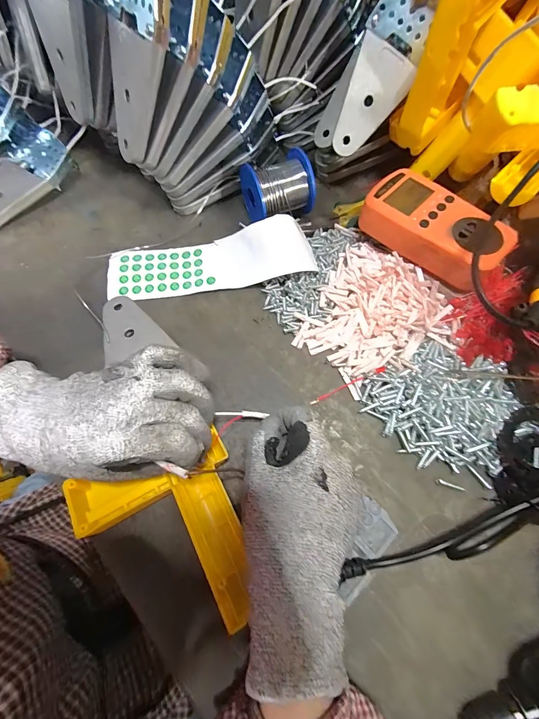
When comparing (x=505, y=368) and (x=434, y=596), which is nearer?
(x=434, y=596)

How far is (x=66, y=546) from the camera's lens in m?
0.326

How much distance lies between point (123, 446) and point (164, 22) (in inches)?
11.32

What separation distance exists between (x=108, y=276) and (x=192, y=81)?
0.621ft

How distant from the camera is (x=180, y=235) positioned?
349 millimetres

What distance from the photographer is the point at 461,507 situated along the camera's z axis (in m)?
0.245

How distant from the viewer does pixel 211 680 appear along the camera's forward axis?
202 millimetres

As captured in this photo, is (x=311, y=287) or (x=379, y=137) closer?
(x=311, y=287)

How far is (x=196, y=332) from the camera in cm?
30.7

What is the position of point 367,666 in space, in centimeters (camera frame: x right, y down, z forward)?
(6.6, 20.9, 20.7)

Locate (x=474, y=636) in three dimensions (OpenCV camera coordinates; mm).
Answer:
(144, 194, 213)

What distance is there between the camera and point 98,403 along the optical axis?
0.612ft

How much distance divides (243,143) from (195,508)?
0.351 m

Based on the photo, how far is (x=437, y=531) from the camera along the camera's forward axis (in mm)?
238

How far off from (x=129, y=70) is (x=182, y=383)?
0.855ft

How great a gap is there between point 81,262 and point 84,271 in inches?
0.48

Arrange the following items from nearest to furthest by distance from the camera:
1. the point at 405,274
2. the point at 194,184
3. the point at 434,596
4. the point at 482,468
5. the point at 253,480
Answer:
the point at 253,480
the point at 434,596
the point at 482,468
the point at 405,274
the point at 194,184

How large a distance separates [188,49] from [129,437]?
0.948 feet

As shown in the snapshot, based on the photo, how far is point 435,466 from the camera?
257mm

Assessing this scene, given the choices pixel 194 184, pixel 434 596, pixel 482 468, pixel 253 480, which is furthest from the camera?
pixel 194 184

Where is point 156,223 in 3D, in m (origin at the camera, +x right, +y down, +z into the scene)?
(-0.130, -0.156, 0.354)

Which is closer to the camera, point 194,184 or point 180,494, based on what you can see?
point 180,494

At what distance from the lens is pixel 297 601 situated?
0.527ft
